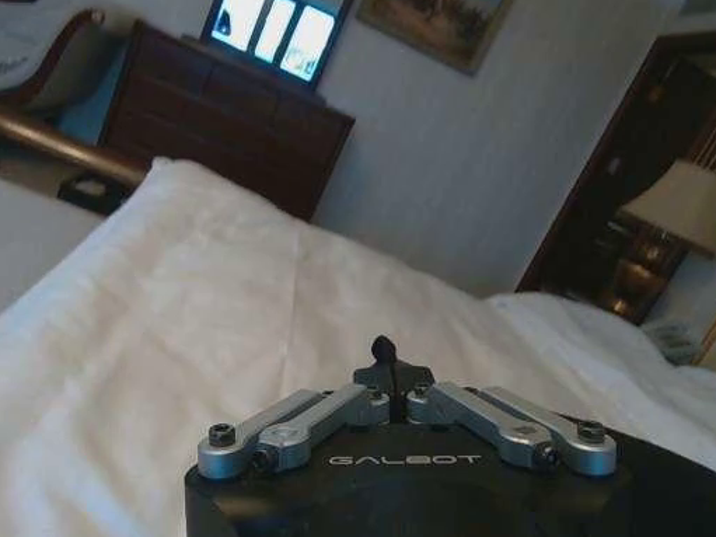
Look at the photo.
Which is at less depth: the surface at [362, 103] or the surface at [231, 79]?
the surface at [231, 79]
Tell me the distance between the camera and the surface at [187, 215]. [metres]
1.09 metres
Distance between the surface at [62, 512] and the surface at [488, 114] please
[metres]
3.35 metres
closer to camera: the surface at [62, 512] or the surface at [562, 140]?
the surface at [62, 512]
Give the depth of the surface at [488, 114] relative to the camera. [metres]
3.38 metres
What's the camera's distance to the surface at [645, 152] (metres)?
3.33 metres
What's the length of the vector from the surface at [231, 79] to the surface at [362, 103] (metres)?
0.87 metres
